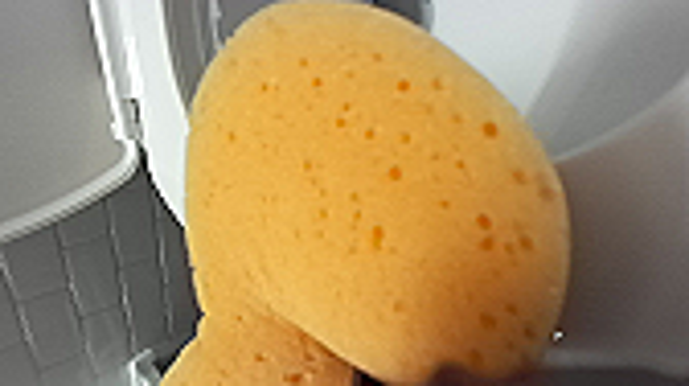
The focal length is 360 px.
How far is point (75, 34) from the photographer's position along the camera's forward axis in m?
0.32

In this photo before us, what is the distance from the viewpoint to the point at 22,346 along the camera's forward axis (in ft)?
2.03

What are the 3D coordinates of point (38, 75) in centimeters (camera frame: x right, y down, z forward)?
(-26.2, -10.7, 31.5)

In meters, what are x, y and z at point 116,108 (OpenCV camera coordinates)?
(-0.206, -0.083, 0.338)

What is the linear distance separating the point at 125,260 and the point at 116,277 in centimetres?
3.6

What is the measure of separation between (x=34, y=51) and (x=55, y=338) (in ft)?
1.91

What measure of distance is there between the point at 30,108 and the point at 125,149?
0.262ft

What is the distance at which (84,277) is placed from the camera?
658mm

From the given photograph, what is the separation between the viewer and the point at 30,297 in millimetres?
605

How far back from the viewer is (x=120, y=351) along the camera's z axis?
76.1 centimetres

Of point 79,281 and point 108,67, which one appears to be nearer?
point 108,67

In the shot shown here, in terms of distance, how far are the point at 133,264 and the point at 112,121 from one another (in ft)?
1.52

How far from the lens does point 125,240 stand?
69.0cm

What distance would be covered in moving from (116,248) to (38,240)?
0.12 metres

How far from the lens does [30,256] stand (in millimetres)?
585

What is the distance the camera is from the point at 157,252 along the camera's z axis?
0.75 metres

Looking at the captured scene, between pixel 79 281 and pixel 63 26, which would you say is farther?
pixel 79 281

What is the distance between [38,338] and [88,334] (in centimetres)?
7.9

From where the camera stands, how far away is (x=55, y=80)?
322 millimetres

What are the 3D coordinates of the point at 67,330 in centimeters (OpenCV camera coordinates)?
(-50.2, 25.2, 66.8)
